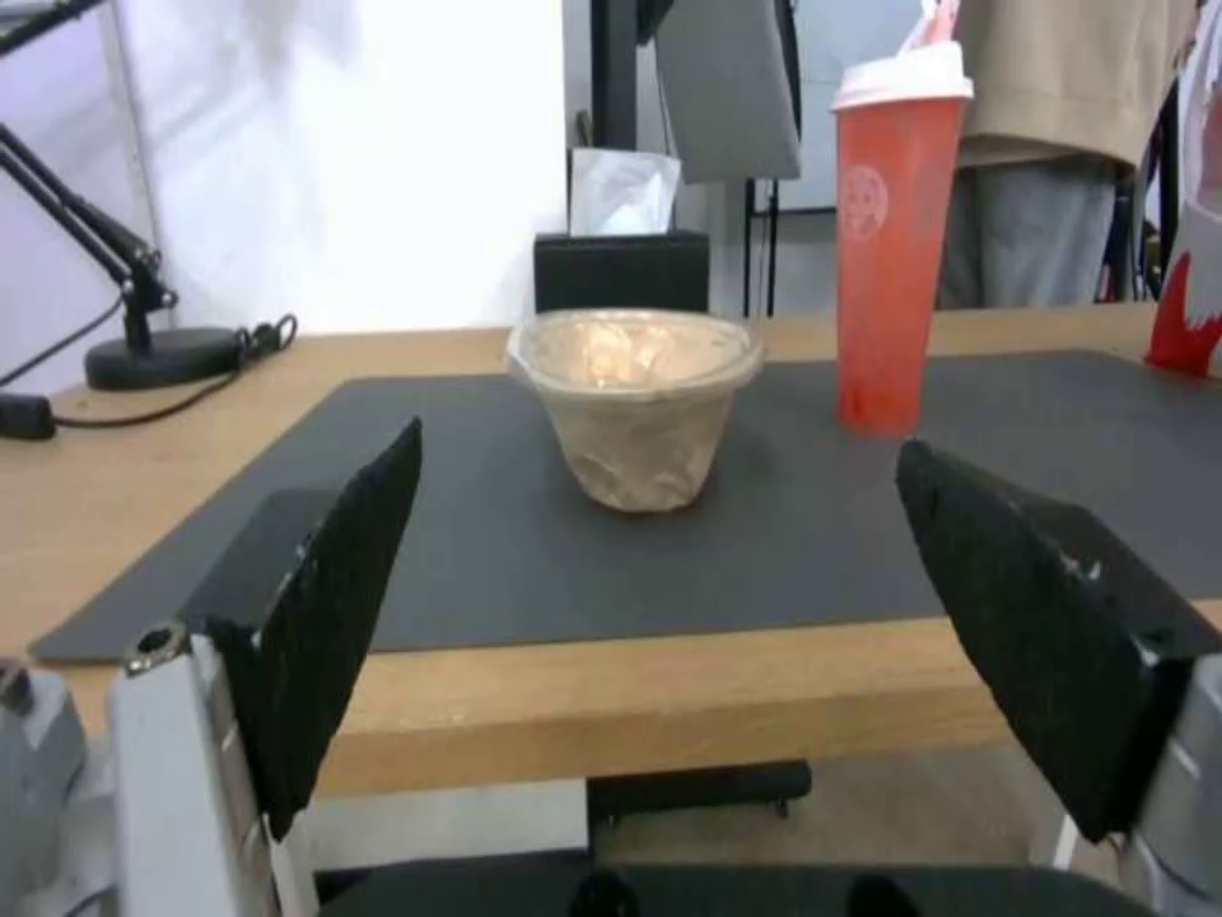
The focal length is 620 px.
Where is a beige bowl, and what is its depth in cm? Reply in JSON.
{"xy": [632, 410], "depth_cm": 28.3}
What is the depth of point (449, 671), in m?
0.255
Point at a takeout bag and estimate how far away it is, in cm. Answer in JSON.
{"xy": [1189, 307], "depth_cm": 53.5}
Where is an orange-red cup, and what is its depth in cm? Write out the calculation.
Pixel: (895, 256)
Edges: (838, 226), (942, 242)
Apparent size = √((942 − 838)² + (242 − 226)²) = 105 px
Actual size ≈ 6.7 cm
Depth = focal length × actual size / apparent size = 620 × 6.7 / 105 = 39.6 cm
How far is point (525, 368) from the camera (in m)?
0.308
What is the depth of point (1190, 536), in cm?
31.6
